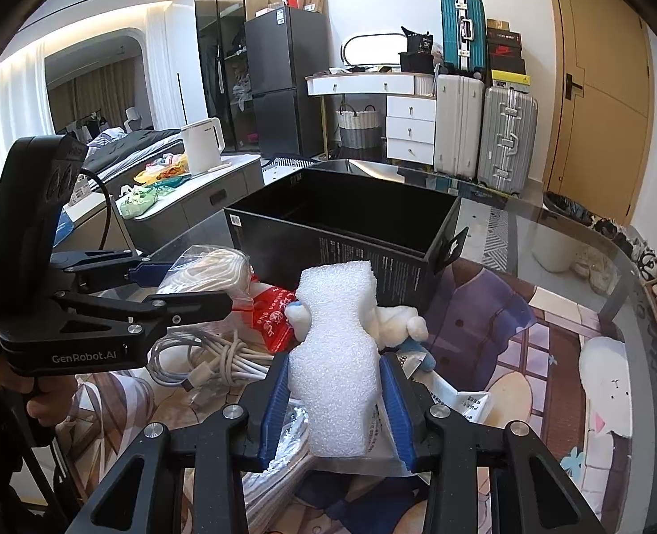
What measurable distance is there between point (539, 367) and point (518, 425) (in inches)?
5.76

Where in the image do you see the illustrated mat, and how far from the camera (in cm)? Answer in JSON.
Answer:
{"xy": [545, 341], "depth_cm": 17.0}

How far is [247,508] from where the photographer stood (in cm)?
8.0

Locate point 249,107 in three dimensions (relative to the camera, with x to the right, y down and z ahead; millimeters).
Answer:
(-756, -1551, 2227)

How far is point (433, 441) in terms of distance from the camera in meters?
0.060

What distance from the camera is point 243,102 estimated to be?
87.64 inches

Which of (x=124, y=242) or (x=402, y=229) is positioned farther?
(x=124, y=242)

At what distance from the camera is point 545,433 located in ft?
0.365

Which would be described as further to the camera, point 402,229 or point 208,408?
point 402,229

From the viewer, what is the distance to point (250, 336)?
0.598 feet

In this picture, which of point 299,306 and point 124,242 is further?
point 124,242

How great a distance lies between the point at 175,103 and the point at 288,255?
3.532m

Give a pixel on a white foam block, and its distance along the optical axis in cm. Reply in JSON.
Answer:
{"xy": [338, 341], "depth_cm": 11.1}

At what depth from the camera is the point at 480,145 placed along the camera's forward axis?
1452 millimetres

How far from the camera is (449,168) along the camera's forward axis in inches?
64.85

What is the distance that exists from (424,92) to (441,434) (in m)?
1.940

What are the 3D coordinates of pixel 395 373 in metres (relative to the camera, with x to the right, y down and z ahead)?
(0.024, 0.038, 0.091)

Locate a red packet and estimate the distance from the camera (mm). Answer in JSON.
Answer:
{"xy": [273, 314], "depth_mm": 186}

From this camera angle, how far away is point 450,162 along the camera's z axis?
1619 mm

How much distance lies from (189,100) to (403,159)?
100.05 inches
